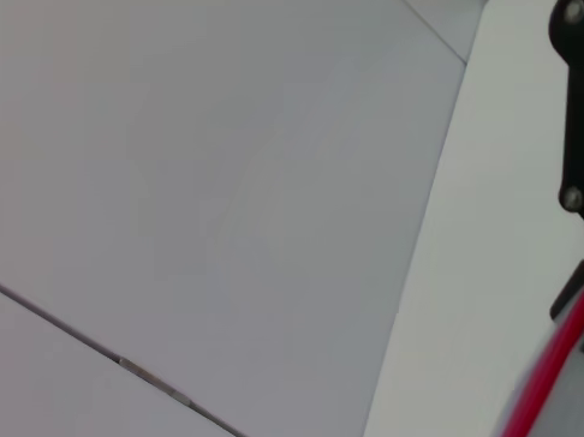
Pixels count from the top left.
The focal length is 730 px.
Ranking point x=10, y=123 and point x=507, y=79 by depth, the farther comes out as point x=507, y=79.
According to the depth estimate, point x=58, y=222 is 37.2 cm from the camera.
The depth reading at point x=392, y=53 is 57.4 cm.
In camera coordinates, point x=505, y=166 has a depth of 49.4 cm.
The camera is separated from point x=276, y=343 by 43.5 cm.
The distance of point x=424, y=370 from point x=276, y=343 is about 8.8 cm.
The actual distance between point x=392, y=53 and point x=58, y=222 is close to 31.1 cm.
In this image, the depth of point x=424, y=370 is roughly 43.0 cm.
